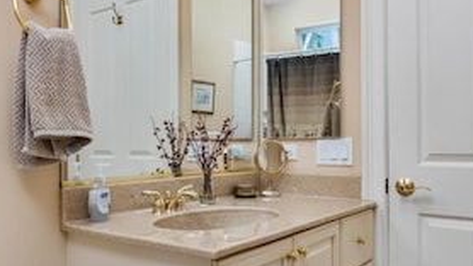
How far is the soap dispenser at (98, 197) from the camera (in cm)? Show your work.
Edge pixels: (99, 164), (99, 222)
Physical size ≈ 16.7 cm
Size in pixels = 222 − 164 = 58 px
Focal length ≈ 460 px
Depth = focal length × physical size ÷ size in pixels = 460 × 16.7 ÷ 58 = 132.4 cm
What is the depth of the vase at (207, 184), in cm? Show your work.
Edge pixels: (207, 169), (207, 204)
Physical size ≈ 13.0 cm
Size in pixels = 204 − 169 = 35 px
Depth = focal length × physical size ÷ size in pixels = 460 × 13.0 ÷ 35 = 170.9 cm
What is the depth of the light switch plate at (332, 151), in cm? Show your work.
Edge pixels: (315, 151), (353, 151)
Physical size ≈ 15.7 cm
Size in pixels = 353 − 315 = 38 px
Depth = focal length × physical size ÷ size in pixels = 460 × 15.7 ÷ 38 = 190.1 cm
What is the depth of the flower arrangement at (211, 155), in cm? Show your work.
Edge pixels: (227, 117), (202, 202)
Physical size ≈ 35.0 cm
Size in pixels = √((227 − 202)² + (202 − 117)²) = 89 px
Depth = focal length × physical size ÷ size in pixels = 460 × 35.0 ÷ 89 = 180.9 cm
